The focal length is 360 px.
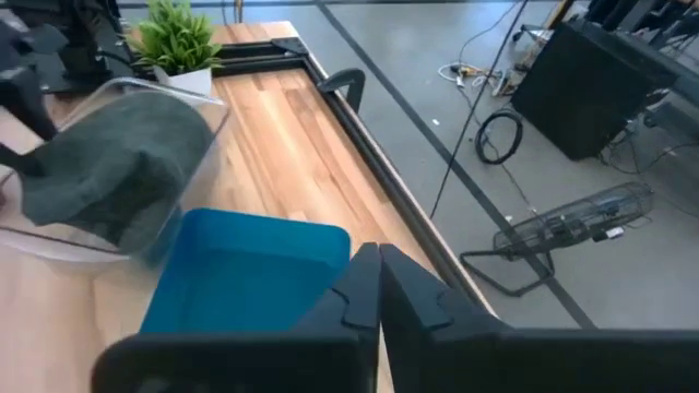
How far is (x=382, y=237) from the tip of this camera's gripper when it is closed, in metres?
0.391

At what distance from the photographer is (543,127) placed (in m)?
2.248

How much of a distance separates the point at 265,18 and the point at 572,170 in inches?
89.68

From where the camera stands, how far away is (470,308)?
6.7 cm

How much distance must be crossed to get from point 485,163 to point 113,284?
6.262ft

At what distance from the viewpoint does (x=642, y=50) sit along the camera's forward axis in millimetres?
1902

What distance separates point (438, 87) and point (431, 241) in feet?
6.886

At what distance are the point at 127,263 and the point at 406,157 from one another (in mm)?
1611

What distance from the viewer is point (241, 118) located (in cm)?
58.8

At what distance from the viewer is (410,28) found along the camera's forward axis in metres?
2.824

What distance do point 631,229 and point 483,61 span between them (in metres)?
1.560

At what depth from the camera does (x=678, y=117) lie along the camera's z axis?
7.314 feet

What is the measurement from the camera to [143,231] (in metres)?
0.364

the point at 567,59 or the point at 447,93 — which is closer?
the point at 567,59

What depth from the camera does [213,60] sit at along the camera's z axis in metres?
0.523

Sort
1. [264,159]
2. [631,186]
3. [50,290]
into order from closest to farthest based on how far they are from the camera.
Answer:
[50,290]
[264,159]
[631,186]

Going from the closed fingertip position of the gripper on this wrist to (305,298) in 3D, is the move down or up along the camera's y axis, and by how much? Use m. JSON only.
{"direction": "down", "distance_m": 0.100}

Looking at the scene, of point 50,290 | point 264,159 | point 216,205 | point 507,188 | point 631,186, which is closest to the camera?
point 50,290

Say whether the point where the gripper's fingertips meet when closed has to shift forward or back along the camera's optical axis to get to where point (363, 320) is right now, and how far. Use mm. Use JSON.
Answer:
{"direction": "back", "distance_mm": 48}

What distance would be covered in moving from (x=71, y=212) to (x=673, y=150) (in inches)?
126.46

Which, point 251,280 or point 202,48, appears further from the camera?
point 202,48

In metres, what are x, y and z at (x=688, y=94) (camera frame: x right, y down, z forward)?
(1.834, -0.559, 1.883)

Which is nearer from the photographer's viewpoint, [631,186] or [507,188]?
[631,186]

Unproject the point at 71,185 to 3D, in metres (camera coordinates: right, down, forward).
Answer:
(-0.260, -0.013, 0.332)

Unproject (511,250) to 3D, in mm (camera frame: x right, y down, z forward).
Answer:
(646, 203, 1378)

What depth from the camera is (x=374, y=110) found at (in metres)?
2.079

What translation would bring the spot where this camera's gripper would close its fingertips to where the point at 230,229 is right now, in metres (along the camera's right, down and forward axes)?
(-0.141, 0.017, 0.289)
